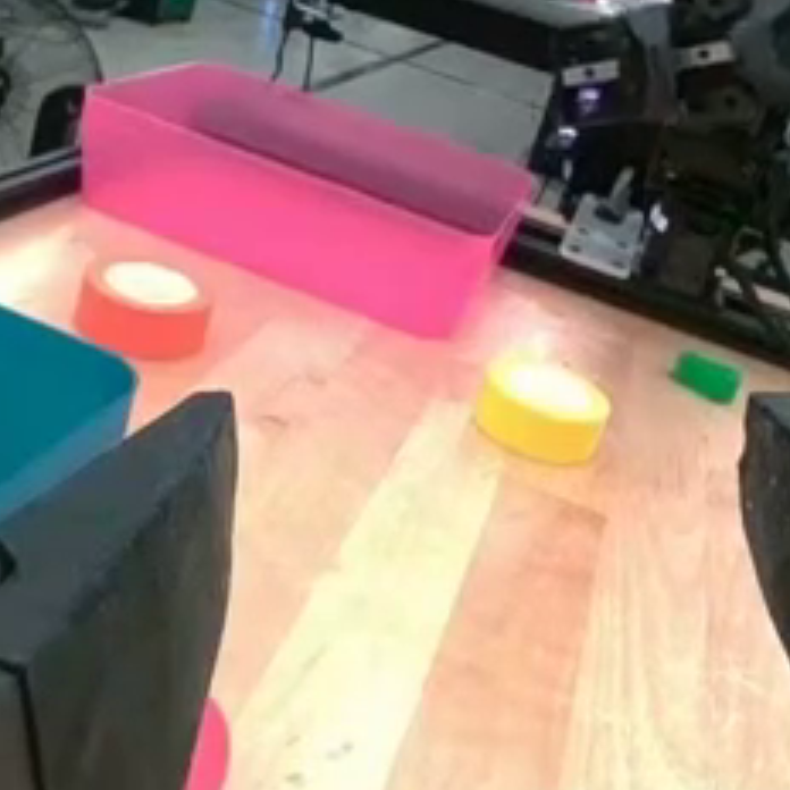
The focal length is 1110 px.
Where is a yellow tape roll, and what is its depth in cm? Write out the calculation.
Pixel: (546, 417)
Edge pixels: (482, 387), (605, 428)
Span in pixels = sqrt((605 - 482)^2 + (428 - 387)^2) = 130 px
Physical span ≈ 6.0 cm
Depth = focal length * physical span / span in pixels = 1110 * 6.0 / 130 = 51.2 cm
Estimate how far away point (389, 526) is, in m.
0.433
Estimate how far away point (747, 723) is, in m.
0.379
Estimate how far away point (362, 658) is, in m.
0.357
